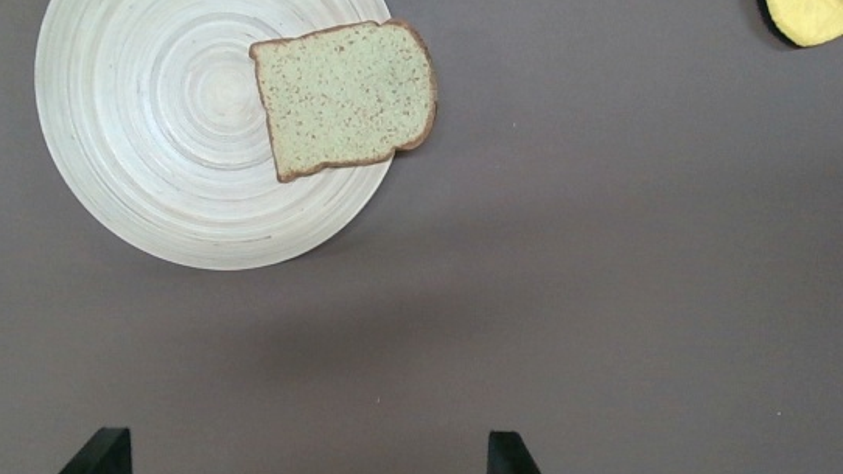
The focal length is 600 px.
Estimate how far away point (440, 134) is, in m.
0.538
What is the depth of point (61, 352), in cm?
56.0
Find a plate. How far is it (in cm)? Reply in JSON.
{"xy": [150, 106], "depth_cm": 52.3}
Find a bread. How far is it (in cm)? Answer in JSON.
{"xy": [350, 90], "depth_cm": 48.5}
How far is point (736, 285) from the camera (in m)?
0.554
